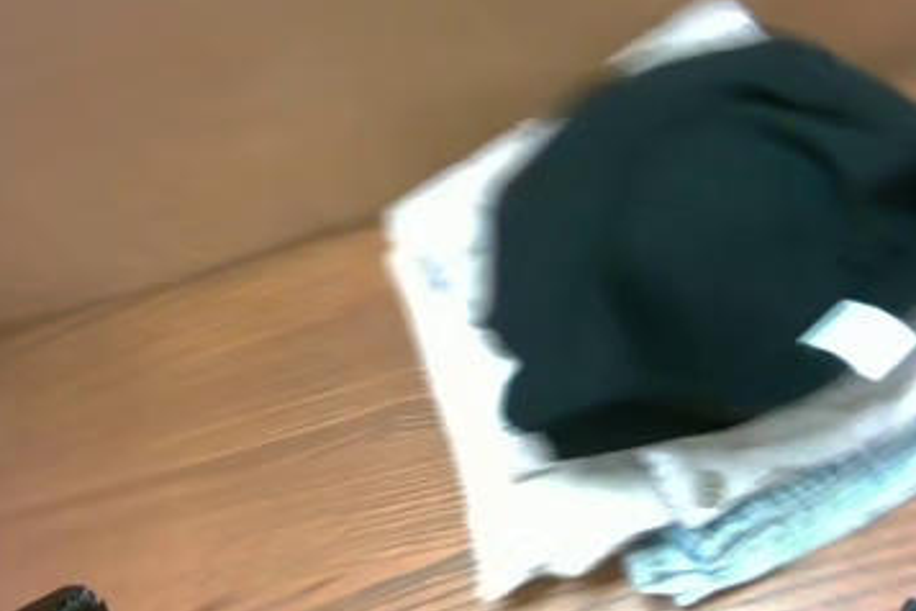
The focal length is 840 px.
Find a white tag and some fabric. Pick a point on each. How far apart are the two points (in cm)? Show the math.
White tag: pixel (858, 332), depth ≈ 33.2 cm
Fabric: pixel (555, 512), depth ≈ 40.7 cm
Difference across the image ≈ 14.6 cm
Depth difference = 40.7 - 33.2 = 7.5 cm
Total distance = √(difference across the image² + depth difference²) = √(14.6² + 7.5²) = 16.4 cm
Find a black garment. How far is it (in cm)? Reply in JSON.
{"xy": [750, 191], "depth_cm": 35.7}
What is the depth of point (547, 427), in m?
0.353
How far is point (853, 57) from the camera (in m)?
0.544
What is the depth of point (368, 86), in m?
0.503
